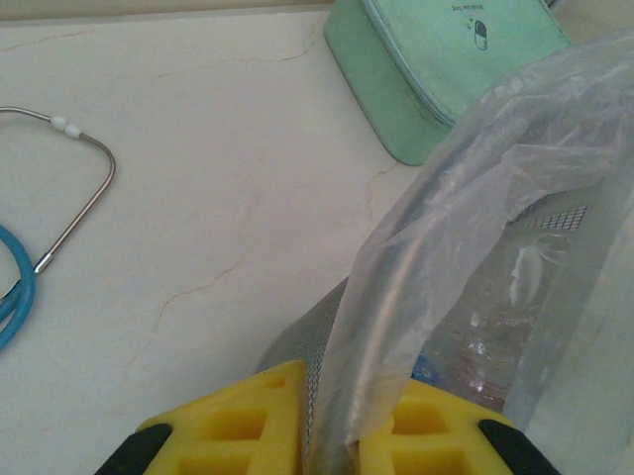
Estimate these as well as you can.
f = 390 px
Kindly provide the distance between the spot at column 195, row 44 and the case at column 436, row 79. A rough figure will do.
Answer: Around 0.25 m, point to point.
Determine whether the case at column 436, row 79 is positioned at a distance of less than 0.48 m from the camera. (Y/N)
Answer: Y
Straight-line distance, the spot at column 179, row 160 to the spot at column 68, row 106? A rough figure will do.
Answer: 0.11 m
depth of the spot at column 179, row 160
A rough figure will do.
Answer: It's 0.37 m away.
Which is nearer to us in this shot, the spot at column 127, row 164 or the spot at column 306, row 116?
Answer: The spot at column 127, row 164 is closer.
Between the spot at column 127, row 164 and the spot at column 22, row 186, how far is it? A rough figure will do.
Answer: Best guess: 0.08 m.
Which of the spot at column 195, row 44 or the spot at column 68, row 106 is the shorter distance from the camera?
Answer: The spot at column 68, row 106, by the look of it.
